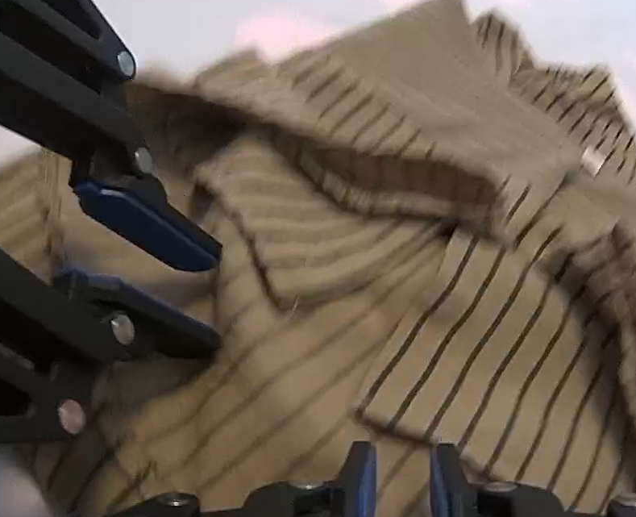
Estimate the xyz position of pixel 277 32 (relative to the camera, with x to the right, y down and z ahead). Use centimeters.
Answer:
(-3.0, -15.0, 38.7)

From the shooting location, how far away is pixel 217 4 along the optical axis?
396mm

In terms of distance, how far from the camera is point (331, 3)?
43.5 centimetres

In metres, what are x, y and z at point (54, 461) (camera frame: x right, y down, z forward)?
(-0.085, 0.062, 0.172)

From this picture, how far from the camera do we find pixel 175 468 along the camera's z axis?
174mm

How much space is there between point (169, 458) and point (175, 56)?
0.25 metres

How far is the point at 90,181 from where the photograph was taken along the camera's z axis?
170 mm

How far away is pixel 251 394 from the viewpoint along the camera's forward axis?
18.8 cm

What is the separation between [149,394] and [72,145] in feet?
0.27

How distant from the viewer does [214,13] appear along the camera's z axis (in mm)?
388

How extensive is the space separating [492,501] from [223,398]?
11.3 centimetres

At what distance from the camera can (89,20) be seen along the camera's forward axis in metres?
0.17

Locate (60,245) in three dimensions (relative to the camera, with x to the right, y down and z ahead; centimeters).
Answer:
(-9.6, -0.6, 21.2)

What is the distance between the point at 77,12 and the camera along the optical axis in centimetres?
16.4

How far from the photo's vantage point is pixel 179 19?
37.1cm
